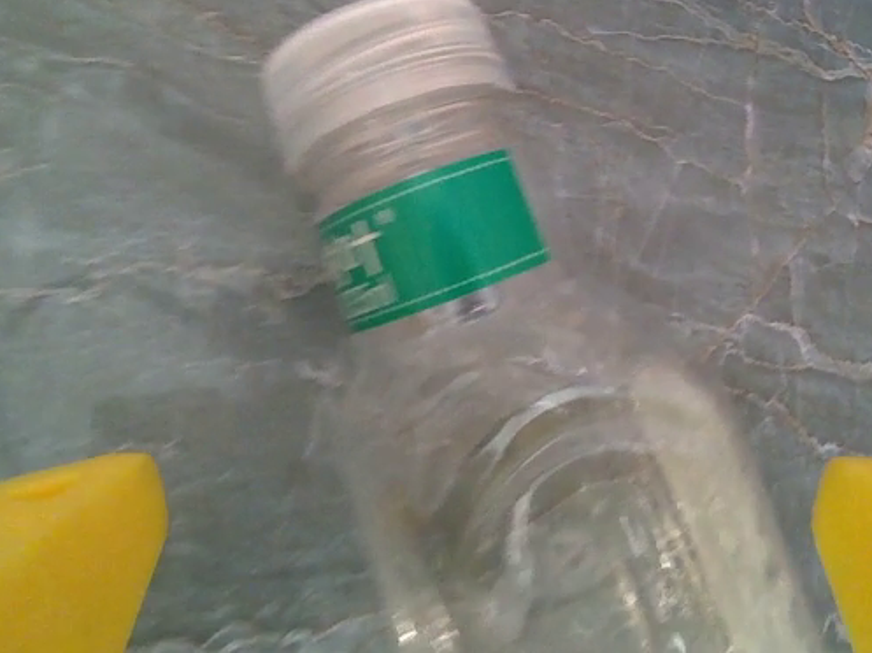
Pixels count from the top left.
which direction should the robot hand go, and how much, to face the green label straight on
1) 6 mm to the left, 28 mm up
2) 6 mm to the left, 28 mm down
1
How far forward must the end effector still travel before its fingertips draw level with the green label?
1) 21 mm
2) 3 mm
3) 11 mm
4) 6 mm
1
